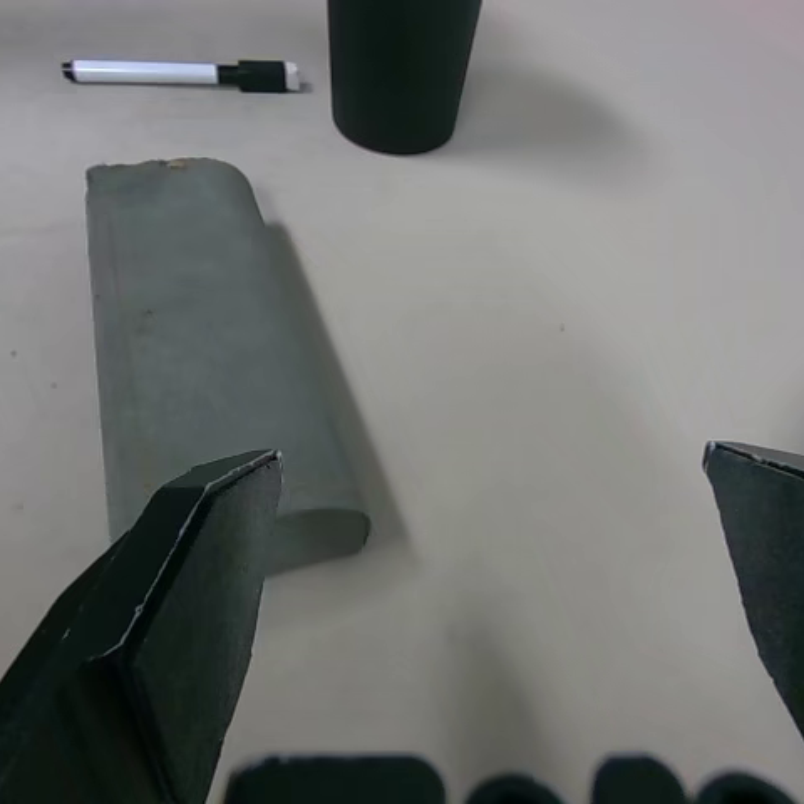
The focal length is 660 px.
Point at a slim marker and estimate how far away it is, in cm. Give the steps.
Position in the image: (255, 76)
Edge pixels: (64, 76), (298, 76)
Apparent size = 298 - 64 = 234 px
Actual size ~ 10.5 cm
Distance from the camera = focal length * actual size / apparent size = 660 * 10.5 / 234 = 29.6 cm
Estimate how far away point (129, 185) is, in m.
0.218
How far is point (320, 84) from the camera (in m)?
0.328
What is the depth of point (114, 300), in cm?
18.5
